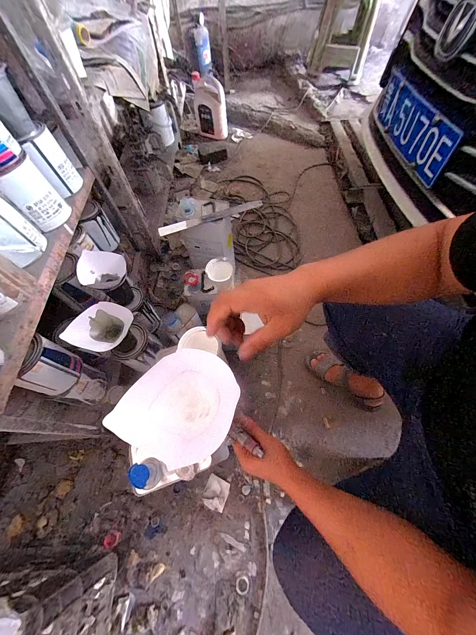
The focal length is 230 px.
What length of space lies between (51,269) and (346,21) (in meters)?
2.71

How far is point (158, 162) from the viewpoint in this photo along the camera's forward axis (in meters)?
1.09

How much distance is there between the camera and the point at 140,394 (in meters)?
0.26

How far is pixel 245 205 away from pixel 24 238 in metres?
0.58

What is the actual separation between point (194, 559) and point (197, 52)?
9.200ft

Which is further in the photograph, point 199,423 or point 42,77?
point 42,77

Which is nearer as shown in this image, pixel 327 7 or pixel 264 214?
pixel 264 214

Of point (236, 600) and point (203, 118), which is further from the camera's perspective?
point (203, 118)

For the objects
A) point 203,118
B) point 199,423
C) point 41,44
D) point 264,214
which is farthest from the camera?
point 203,118

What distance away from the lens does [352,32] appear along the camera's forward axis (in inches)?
69.33

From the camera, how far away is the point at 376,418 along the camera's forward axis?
70.3cm

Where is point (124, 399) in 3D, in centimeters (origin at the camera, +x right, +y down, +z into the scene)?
(-11.9, 8.6, 24.6)

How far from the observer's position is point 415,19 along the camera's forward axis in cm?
76.9

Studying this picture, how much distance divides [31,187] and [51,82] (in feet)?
0.89

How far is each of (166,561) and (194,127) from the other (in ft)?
7.37

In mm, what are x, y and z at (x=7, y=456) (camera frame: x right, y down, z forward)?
(-689, 416, 698)

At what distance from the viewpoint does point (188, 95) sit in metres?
1.73

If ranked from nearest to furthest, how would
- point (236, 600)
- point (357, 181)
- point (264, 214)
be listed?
point (236, 600), point (264, 214), point (357, 181)

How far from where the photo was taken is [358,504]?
329 millimetres

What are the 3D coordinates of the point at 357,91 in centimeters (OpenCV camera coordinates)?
(96.2, -182.4, 189.0)

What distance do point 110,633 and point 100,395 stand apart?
1.708 feet

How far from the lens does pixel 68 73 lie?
0.53 m

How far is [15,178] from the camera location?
1.474ft
